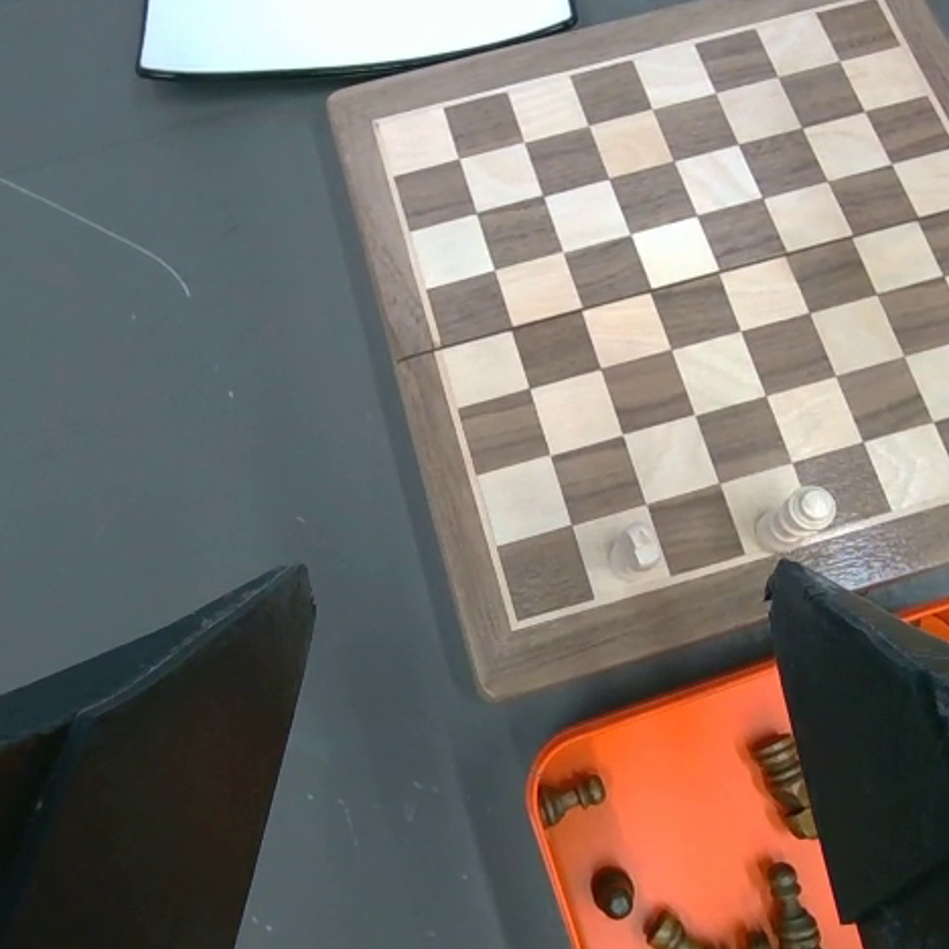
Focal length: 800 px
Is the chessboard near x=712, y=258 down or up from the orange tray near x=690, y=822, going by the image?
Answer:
Up
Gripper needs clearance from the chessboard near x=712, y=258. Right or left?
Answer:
Left
